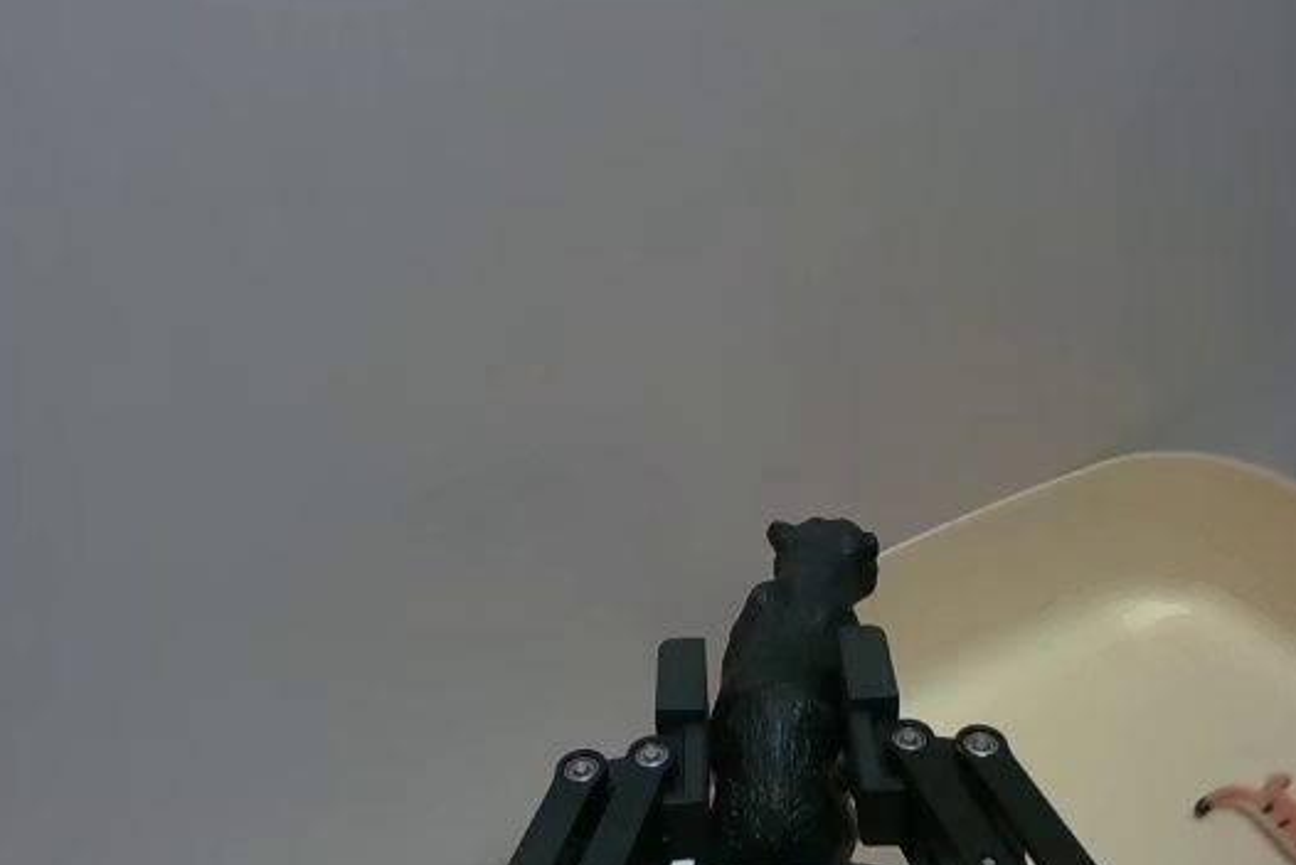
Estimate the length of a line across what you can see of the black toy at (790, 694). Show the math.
Actual span ≈ 2.1 cm
Edges: (720, 688), (842, 699)
Apparent span = √((842 - 720)² + (699 - 688)²) = 122 px
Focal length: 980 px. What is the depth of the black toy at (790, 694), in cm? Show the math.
Depth = focal length × actual span / apparent span = 980 × 2.1 / 122 = 16.9 cm
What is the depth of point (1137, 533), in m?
0.447
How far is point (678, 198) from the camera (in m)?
0.288
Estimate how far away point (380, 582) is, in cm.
29.4
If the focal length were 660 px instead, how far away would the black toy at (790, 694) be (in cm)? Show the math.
Depth = focal length × actual span / apparent span = 660 × 2.1 / 122 = 11.4 cm
